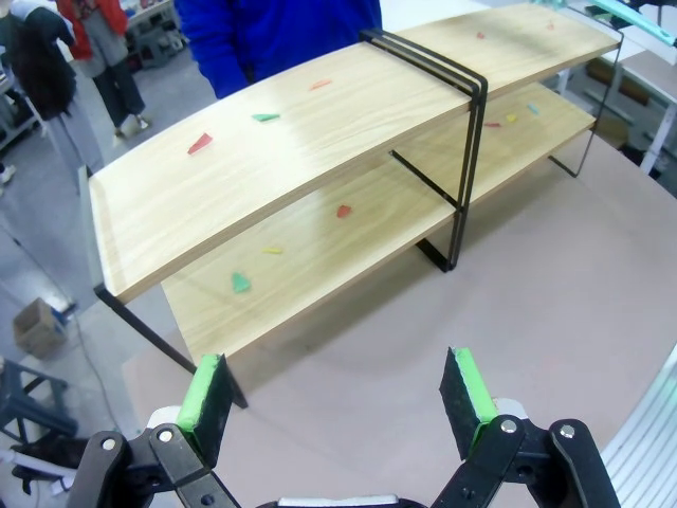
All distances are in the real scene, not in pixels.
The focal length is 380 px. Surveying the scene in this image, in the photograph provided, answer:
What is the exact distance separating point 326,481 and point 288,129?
0.455m

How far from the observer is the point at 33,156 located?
9.213 ft

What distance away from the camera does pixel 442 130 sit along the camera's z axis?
0.611m

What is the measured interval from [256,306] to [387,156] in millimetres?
310

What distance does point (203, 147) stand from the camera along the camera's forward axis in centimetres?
36.5

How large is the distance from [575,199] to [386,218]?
473 millimetres

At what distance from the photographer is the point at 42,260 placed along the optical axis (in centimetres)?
198.0

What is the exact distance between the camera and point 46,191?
2412mm

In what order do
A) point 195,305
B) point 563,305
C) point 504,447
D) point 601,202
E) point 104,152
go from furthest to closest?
point 104,152 → point 601,202 → point 563,305 → point 195,305 → point 504,447

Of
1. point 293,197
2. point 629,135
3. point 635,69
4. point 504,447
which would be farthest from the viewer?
point 629,135

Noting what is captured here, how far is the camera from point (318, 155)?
336 mm

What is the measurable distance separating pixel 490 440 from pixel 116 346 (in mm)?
1880

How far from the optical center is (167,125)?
8.625ft

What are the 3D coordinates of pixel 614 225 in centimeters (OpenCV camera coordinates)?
(56.8, -7.0, 64.7)

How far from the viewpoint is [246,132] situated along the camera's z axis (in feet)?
1.215

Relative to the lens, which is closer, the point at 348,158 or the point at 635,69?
the point at 348,158

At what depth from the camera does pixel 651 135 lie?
1715mm

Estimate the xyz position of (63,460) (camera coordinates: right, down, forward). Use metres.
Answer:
(-1.240, 0.909, 1.241)

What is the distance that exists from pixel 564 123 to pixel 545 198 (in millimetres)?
167

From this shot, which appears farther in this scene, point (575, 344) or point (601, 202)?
point (601, 202)

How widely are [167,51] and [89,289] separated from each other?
297.6cm

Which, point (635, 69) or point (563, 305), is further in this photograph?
point (635, 69)

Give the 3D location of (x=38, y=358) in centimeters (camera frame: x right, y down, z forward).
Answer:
(-159.7, 52.4, 155.3)
